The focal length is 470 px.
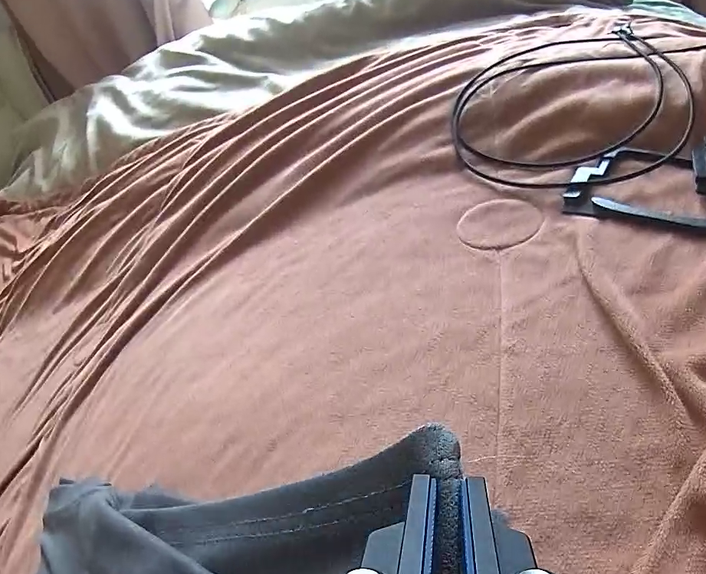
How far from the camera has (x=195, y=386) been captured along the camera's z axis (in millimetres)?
302

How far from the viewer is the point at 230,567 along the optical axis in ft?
0.548

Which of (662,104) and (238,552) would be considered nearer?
(238,552)

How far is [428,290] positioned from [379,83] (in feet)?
1.116

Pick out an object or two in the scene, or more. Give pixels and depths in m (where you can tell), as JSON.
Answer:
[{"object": "coiled black cable", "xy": [574, 106]}, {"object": "olive duvet", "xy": [298, 44], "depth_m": 0.821}, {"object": "blanket", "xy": [376, 313], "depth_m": 0.284}, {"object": "grey garment", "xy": [185, 542]}]

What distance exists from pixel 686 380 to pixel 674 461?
1.59 inches

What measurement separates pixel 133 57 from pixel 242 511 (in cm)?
143.3

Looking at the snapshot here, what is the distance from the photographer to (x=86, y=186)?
77.0 cm

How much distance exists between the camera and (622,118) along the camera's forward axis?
0.338 m

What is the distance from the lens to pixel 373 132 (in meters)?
0.434

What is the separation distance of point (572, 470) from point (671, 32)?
533 mm

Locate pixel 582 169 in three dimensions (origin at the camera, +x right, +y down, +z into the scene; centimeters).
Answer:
(15.8, -8.9, 31.8)

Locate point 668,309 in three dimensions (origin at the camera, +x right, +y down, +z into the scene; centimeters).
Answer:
(15.5, 0.6, 20.8)

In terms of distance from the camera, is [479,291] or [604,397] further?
[479,291]

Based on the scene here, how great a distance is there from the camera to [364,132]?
17.21 inches

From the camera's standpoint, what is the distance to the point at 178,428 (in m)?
0.280

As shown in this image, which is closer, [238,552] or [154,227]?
[238,552]

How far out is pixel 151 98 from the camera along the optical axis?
828mm
